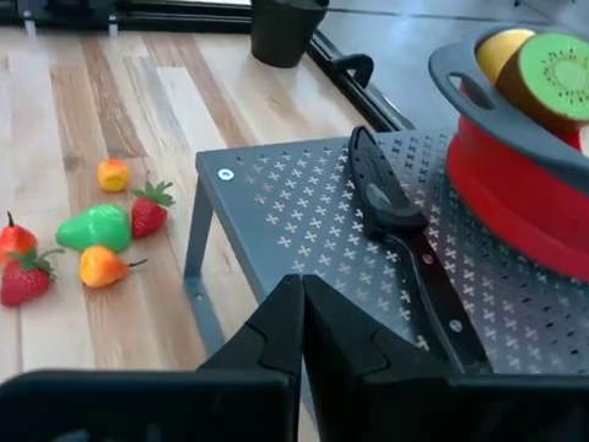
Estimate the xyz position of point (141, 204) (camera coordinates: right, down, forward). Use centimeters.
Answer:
(-13.4, -1.4, 34.0)

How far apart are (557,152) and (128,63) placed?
0.525 meters

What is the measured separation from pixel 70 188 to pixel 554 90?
0.374m

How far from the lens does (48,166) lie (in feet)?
1.222

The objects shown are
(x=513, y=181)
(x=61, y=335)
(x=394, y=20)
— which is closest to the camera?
(x=513, y=181)

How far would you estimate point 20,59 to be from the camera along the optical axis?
47.2 cm

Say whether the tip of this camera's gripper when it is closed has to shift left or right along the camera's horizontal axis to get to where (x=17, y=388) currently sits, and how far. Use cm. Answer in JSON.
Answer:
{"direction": "left", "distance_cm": 2.6}

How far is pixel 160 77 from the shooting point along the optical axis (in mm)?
525

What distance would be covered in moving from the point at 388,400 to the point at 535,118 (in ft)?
0.615

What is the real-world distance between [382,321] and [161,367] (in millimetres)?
172

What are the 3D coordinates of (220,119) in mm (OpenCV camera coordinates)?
(-94, -127, 497)

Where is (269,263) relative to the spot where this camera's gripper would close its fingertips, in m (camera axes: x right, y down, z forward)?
(-0.015, 0.002, 0.088)

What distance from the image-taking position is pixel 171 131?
457mm

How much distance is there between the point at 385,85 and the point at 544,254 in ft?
8.739

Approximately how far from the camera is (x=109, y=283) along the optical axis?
0.301 m

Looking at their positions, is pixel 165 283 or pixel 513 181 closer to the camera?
pixel 513 181

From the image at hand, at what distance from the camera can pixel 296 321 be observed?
76 mm

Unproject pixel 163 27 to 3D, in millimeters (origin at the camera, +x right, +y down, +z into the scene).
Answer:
(-206, -304, 612)

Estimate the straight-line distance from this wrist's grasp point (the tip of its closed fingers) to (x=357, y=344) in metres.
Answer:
0.043

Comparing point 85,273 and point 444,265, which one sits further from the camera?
point 85,273

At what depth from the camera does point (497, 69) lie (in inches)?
9.36

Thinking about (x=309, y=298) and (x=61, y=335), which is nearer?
(x=309, y=298)

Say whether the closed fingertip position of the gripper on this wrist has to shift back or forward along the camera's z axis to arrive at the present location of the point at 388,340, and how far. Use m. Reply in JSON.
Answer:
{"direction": "back", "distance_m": 0.041}

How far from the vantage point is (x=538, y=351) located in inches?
7.76

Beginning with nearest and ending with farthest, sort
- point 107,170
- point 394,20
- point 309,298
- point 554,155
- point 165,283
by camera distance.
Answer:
1. point 309,298
2. point 554,155
3. point 165,283
4. point 107,170
5. point 394,20

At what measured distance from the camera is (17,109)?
16.23 inches

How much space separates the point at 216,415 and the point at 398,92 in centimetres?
285.2
